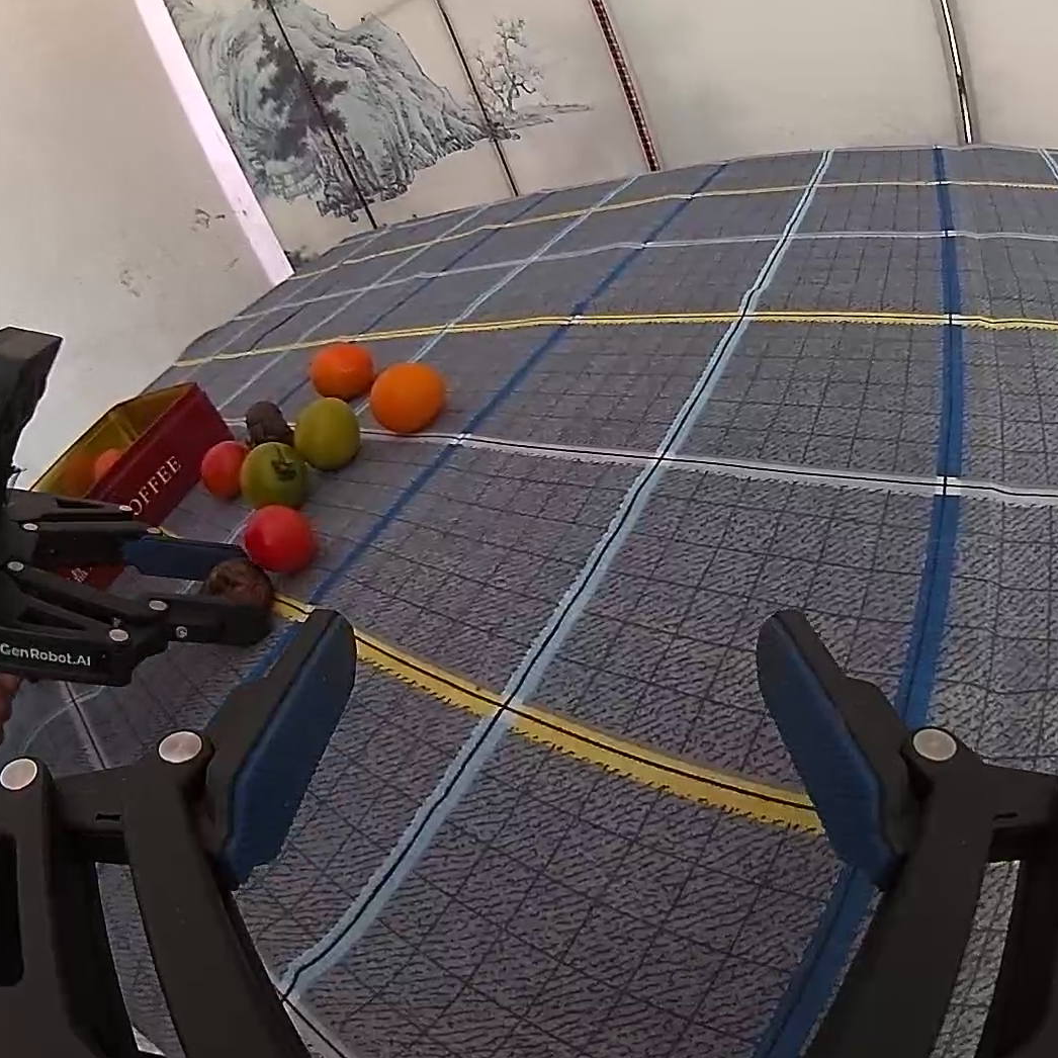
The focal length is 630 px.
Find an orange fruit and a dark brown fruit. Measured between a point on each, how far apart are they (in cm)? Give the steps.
Orange fruit: at (410, 391), depth ≈ 30.3 cm
Dark brown fruit: at (242, 584), depth ≈ 23.0 cm
Offset in the image plane ≈ 10.1 cm
Depth offset = 30.3 - 23.0 = 7.3 cm
Distance = √(offset in the image plane² + depth offset²) = √(10.1² + 7.3²) = 12.5 cm
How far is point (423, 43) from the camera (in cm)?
115.2
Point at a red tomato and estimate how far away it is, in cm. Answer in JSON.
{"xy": [281, 542], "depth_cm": 24.1}
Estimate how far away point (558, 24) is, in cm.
87.0
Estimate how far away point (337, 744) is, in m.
0.174
